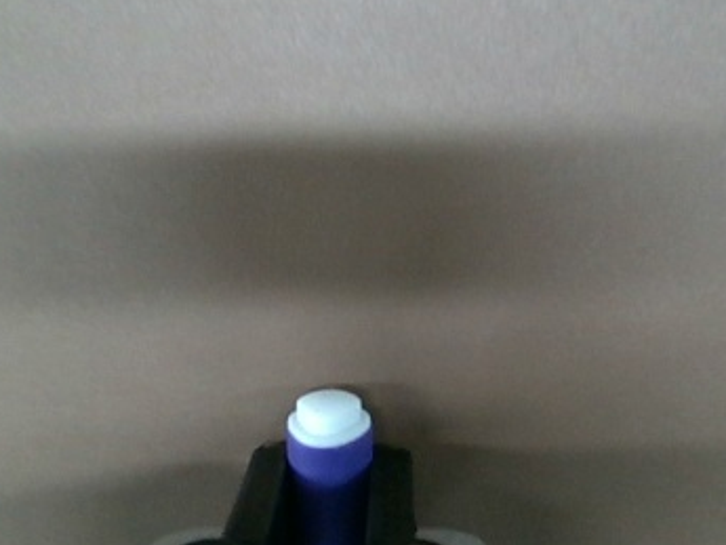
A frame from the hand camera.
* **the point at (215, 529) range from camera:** 0.164 meters
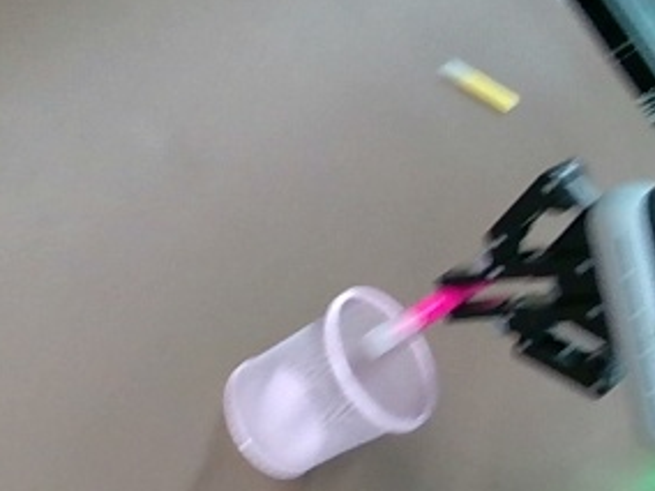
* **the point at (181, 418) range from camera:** 0.523 meters
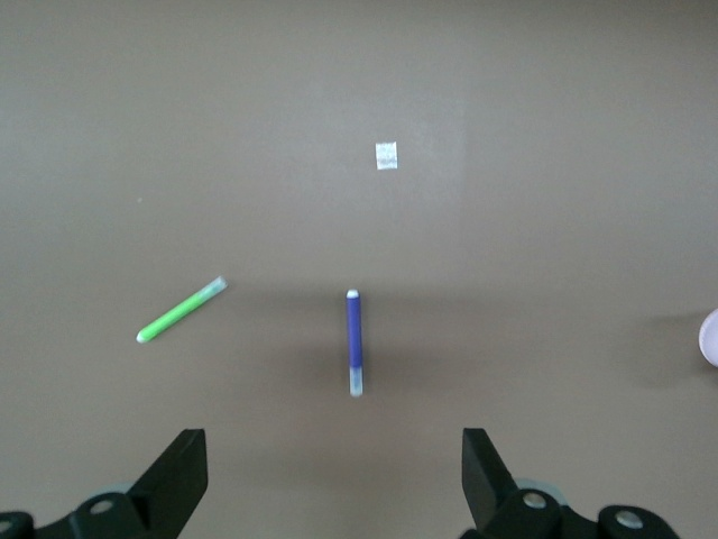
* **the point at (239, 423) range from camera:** 0.567 meters
